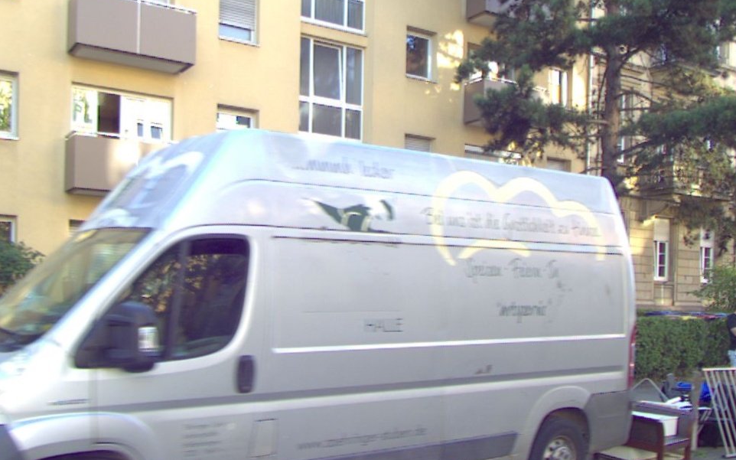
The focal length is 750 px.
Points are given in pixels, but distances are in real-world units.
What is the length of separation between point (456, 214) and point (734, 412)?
5.30 metres

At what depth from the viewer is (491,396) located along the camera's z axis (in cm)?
575

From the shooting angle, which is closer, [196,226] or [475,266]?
[196,226]

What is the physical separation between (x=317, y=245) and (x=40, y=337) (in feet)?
5.99

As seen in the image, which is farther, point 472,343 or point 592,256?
point 592,256

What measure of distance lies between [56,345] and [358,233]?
6.95 ft

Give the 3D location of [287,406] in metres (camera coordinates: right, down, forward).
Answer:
(-0.52, 1.07, 4.67)

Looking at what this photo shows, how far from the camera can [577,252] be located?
21.4ft

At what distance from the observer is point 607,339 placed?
6673mm

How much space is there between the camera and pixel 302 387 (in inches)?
186

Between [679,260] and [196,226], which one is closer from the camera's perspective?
[196,226]

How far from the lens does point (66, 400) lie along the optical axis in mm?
3815

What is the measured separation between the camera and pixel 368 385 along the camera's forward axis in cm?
509

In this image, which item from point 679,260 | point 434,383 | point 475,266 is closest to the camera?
point 434,383

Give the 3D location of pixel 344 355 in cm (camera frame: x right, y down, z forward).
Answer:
(-16, 80, 495)

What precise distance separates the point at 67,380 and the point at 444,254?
112 inches

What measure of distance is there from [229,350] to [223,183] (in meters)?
0.98

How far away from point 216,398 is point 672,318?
1236 cm

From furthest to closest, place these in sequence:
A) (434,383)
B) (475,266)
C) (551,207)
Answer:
(551,207), (475,266), (434,383)

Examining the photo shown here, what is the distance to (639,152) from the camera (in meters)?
15.4

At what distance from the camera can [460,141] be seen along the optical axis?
21.6m

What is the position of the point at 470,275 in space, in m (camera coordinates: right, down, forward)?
(0.75, 0.34, 5.69)

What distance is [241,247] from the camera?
178 inches
